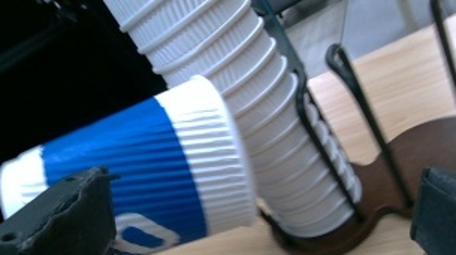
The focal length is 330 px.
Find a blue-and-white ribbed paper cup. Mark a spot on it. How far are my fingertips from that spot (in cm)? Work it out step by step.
Where the fingertips would meet: pixel (260, 185), depth ≈ 11.2 cm
Blue-and-white ribbed paper cup: pixel (165, 143), depth ≈ 12.7 cm
Forward = object depth − fingertip depth = 12.7 − 11.2 = 1.5 cm
Right of the fingertips ≈ -3.6 cm
Down from the fingertips ≈ -1.5 cm
Total distance = √(forward² + right² + down²) = √(1.5² + (-3.6)² + (-1.5)²) = 4.2 cm
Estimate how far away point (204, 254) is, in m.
0.361
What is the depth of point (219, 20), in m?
0.183
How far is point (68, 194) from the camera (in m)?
0.074
